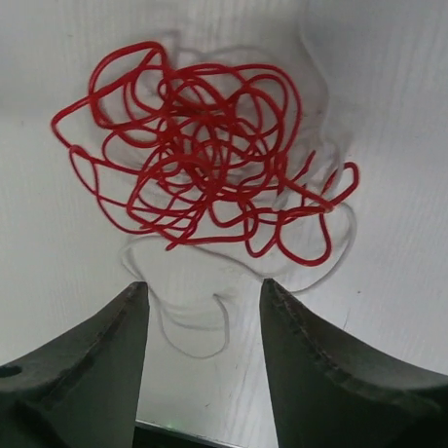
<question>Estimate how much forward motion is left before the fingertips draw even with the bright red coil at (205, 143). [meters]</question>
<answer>0.081 m</answer>
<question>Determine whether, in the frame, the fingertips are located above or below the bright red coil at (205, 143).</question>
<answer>below</answer>
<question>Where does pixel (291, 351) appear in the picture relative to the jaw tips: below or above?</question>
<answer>below</answer>
